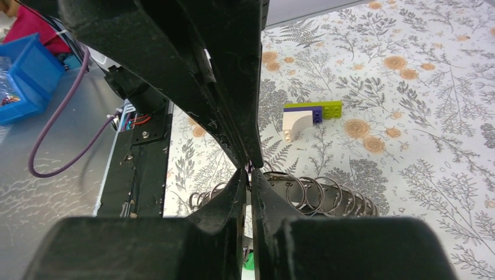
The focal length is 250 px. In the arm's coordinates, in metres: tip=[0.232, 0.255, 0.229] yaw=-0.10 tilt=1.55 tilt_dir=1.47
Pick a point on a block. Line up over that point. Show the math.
Block: pixel (297, 119)
Spot straight below the gripper: (248, 173)
Offset right in the picture ≈ 0.038 m
Offset up in the picture ≈ 0.209 m
Picture right, in the arm's axes = (cos(yaw), sin(yaw)) = (cos(-0.10), sin(-0.10)) = (0.995, -0.100)
Picture up, in the arm's axes = (-sin(yaw), cos(yaw)) = (0.100, 0.995)
Move = offset right × picture right + offset up × picture up = 0.038 × (0.995, -0.100) + 0.209 × (0.100, 0.995) = (0.059, 0.204) m
Target = tip + move = (0.232, 0.255) + (0.059, 0.204) = (0.291, 0.459) m
Distance to move = √(0.059² + 0.204²) = 0.212 m
Lined up before moving (within 0.02 m)? 0.212 ≥ 0.02, so no
